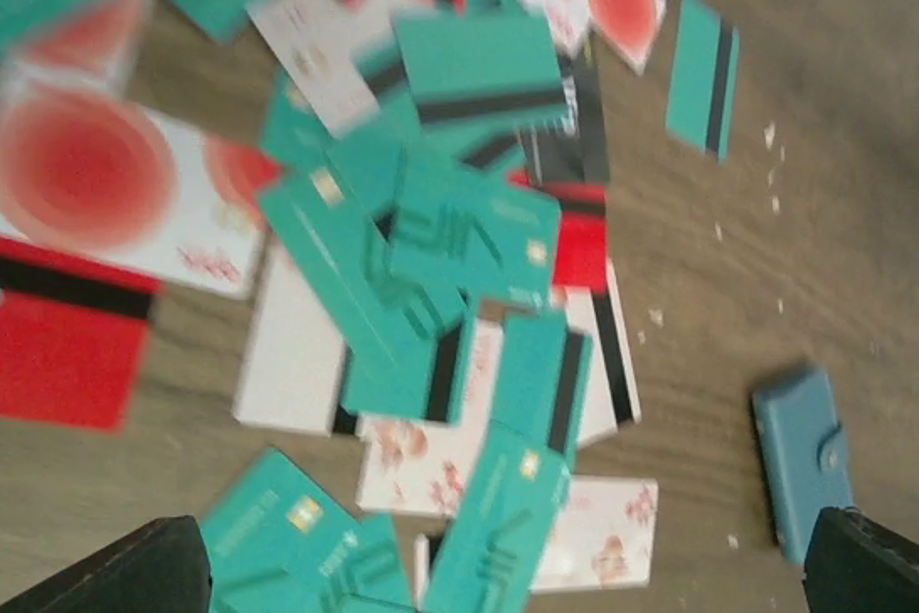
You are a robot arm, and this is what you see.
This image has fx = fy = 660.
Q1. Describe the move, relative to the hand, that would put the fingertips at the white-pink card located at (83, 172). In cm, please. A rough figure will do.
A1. left 14 cm, up 2 cm, forward 14 cm

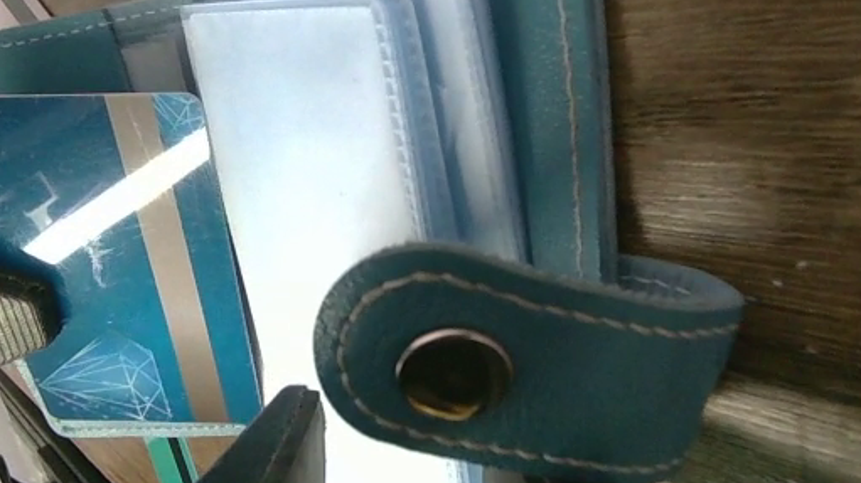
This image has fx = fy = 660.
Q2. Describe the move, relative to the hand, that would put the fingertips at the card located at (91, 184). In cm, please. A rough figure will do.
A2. left 6 cm, up 2 cm, forward 4 cm

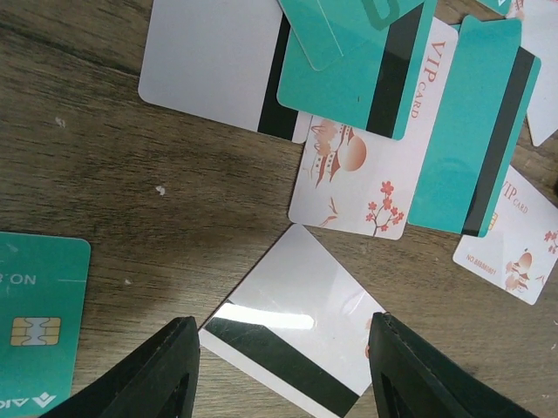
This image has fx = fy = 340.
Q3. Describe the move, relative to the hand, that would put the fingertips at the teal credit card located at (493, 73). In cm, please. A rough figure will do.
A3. right 9 cm, up 6 cm, forward 8 cm

